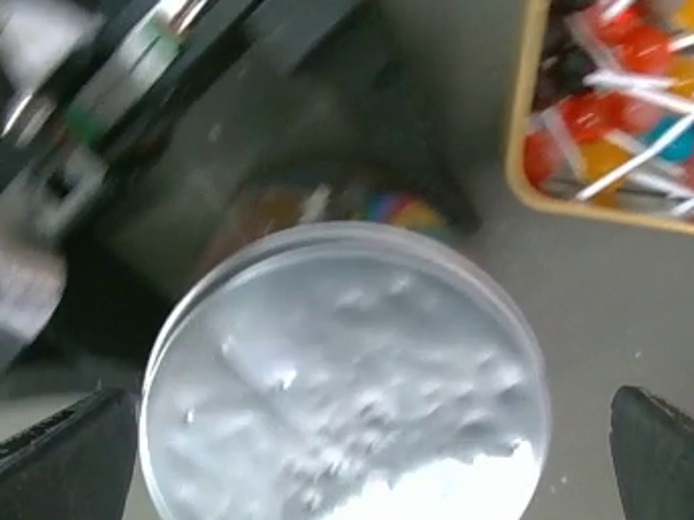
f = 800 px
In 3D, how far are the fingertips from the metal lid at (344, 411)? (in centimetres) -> ~1.7 centimetres.
